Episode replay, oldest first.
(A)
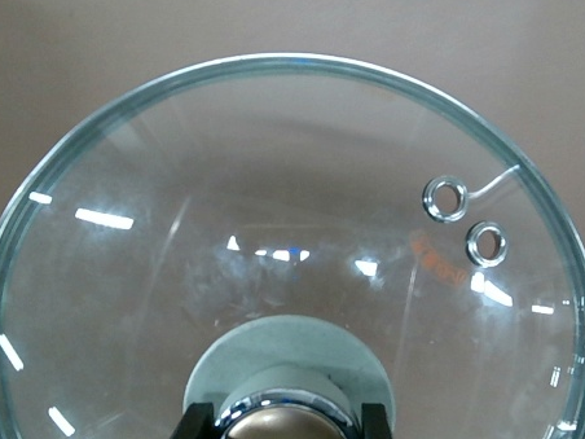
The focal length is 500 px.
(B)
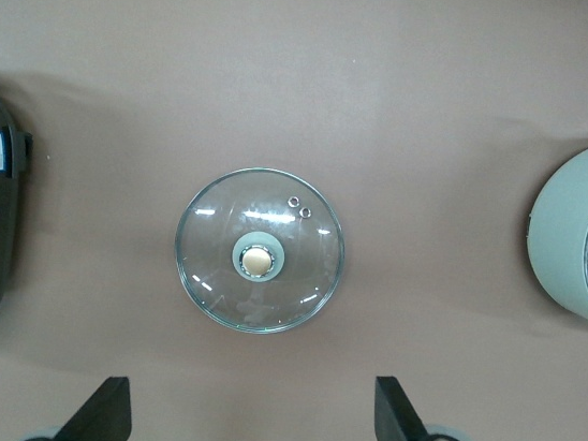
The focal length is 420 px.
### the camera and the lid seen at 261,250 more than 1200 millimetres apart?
no

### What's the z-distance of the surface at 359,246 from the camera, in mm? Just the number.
594

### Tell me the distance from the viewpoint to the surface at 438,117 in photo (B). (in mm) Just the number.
569

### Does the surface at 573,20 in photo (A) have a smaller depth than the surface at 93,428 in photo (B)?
no

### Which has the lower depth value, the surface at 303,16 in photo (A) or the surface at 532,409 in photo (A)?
surface at 532,409 in photo (A)

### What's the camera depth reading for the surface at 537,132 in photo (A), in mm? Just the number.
369

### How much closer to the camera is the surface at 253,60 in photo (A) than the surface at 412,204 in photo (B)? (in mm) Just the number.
405

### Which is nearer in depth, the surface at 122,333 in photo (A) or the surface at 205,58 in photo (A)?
surface at 122,333 in photo (A)

